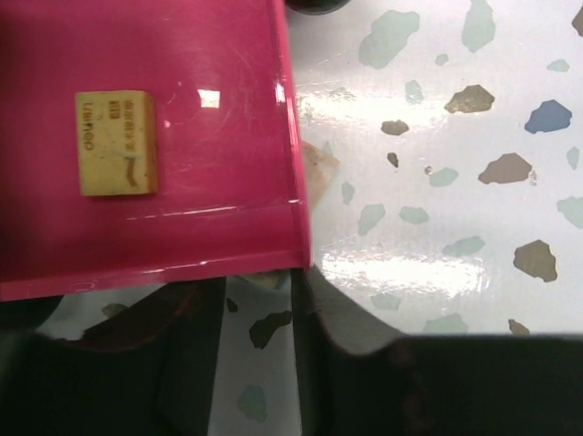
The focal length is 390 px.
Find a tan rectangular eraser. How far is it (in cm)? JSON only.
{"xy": [116, 134], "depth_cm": 13.1}
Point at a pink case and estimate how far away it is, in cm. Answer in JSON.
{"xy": [186, 29], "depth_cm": 14.0}
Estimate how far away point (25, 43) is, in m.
0.136
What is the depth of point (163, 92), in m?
0.140
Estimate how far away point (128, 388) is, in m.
0.048
